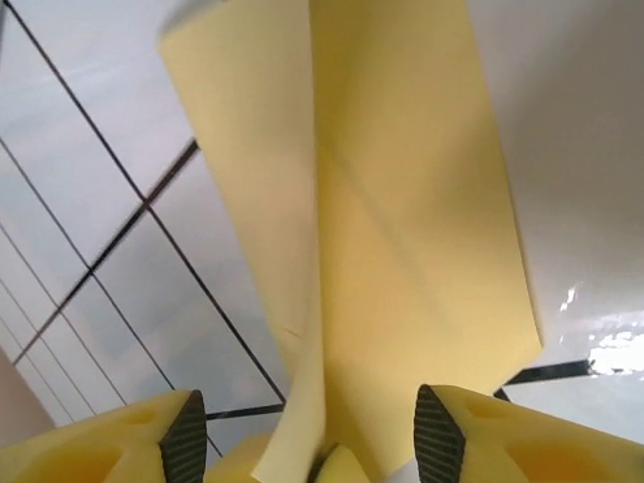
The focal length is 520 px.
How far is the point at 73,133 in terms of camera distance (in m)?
0.213

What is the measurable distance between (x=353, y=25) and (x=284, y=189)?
53 mm

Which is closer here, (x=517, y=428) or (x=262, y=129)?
(x=517, y=428)

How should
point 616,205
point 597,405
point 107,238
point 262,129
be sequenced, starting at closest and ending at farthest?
point 616,205 → point 597,405 → point 262,129 → point 107,238

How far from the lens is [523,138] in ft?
0.325

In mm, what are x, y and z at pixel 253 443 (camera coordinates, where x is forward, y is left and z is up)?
(171, 23, -67)

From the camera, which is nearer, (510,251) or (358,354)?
(510,251)

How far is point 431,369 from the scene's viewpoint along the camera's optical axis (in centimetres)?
14.7

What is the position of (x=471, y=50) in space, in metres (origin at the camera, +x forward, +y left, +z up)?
(0.097, -0.028, 0.036)

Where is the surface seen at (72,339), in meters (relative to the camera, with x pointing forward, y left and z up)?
(0.369, 0.183, -0.071)

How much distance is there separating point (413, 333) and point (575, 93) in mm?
77

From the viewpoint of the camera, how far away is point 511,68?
0.094 metres

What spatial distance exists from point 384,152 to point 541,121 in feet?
0.118

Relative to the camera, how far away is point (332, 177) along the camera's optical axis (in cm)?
13.4

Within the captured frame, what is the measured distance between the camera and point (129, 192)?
8.12 inches

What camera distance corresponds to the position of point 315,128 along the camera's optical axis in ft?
0.424

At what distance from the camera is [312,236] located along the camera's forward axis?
145mm

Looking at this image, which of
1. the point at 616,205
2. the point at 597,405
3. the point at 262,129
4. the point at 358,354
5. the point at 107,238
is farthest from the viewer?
the point at 107,238

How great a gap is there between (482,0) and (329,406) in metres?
0.143

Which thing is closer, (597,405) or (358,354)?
(597,405)

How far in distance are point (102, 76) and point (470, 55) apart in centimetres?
13.6

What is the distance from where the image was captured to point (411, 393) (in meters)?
0.158

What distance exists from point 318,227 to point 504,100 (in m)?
0.062
